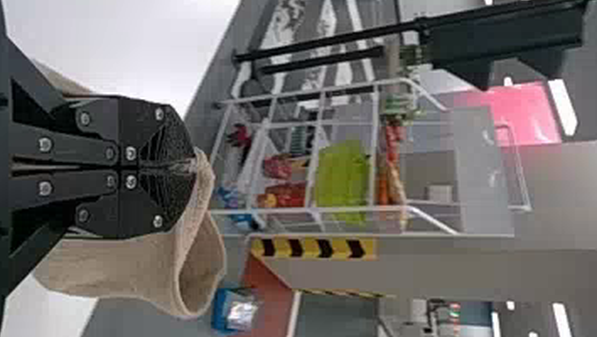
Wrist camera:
Input: Of the spot at column 400, row 48 and the spot at column 56, row 327, is the latter farther from the camera?
a. No b. Yes
Output: a
Input: Distance from camera to the spot at column 314, row 98 minus distance to the spot at column 93, row 0: what is it?
a. 0.9 m b. 3.8 m c. 1.8 m
Output: c
Input: Tell me the distance between the spot at column 93, row 0 and the spot at column 252, row 42.
a. 4.1 m b. 2.2 m
Output: b
Input: How far does the spot at column 412, row 238 lie from the point of view of this shot?
a. 1.2 m b. 2.1 m c. 0.4 m d. 0.7 m
Output: b
